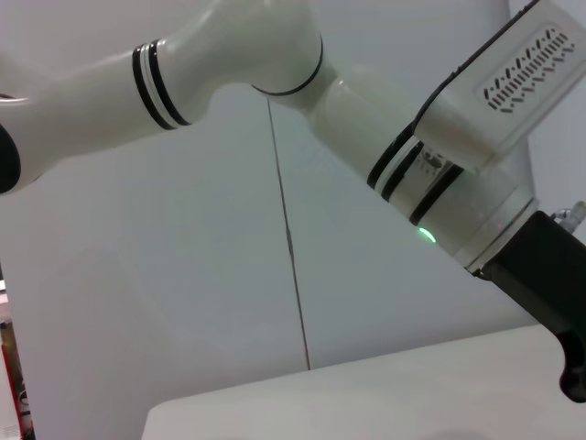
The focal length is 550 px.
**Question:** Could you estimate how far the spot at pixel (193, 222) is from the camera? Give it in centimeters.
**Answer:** 79.4 cm

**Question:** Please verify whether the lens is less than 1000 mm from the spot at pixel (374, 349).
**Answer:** yes

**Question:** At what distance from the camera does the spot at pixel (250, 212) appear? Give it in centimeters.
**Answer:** 80.3 cm

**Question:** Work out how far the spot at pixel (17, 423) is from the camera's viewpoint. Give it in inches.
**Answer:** 76.8 in

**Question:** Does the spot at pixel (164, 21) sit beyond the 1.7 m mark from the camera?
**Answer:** no

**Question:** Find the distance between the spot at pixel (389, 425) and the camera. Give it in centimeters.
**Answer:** 59.6 cm

